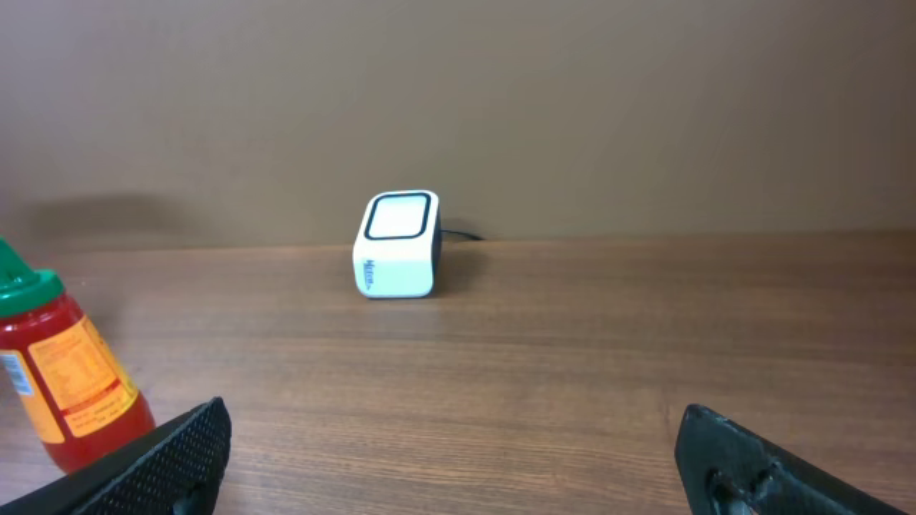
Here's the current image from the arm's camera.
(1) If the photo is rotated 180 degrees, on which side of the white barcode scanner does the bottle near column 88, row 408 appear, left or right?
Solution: right
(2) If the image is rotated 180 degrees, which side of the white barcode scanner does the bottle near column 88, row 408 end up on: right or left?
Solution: right
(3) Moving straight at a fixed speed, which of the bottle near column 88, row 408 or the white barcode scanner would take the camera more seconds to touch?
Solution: the white barcode scanner
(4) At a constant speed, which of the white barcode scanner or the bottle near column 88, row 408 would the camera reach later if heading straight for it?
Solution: the white barcode scanner
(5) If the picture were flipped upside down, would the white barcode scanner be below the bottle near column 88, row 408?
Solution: yes
